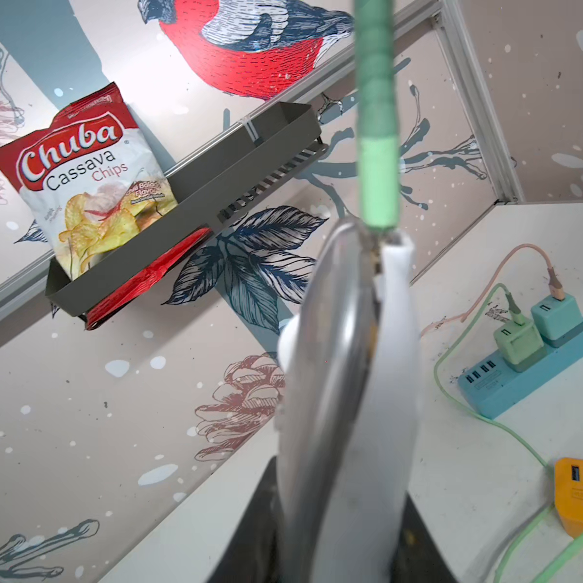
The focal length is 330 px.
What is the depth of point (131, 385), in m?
0.567
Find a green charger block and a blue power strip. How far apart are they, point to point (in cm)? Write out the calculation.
Green charger block: at (517, 338), depth ≈ 35.6 cm
Blue power strip: at (494, 387), depth ≈ 37.6 cm
Difference in the image plane ≈ 5.7 cm
Depth difference = 37.6 − 35.6 = 2.0 cm
Distance = √(difference in the image plane² + depth difference²) = √(5.7² + 2.0²) = 6.0 cm
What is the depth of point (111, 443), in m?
0.566
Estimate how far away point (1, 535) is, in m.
0.520
